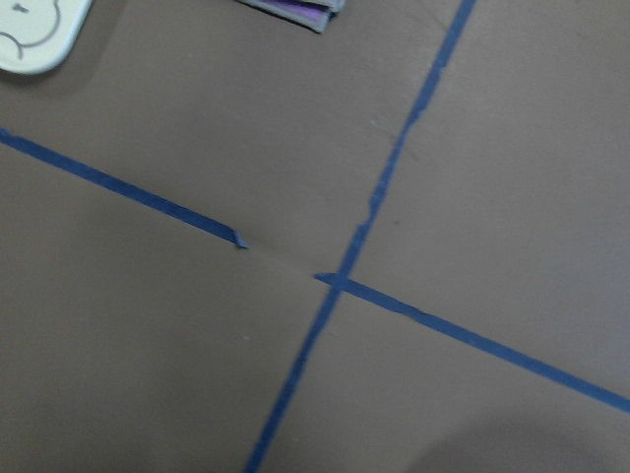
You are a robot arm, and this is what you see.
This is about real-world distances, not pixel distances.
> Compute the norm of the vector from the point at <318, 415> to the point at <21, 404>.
21.6 cm.
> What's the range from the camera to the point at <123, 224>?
33.1 cm.
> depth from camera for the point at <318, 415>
34.2 cm.
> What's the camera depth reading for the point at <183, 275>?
33.4 cm.
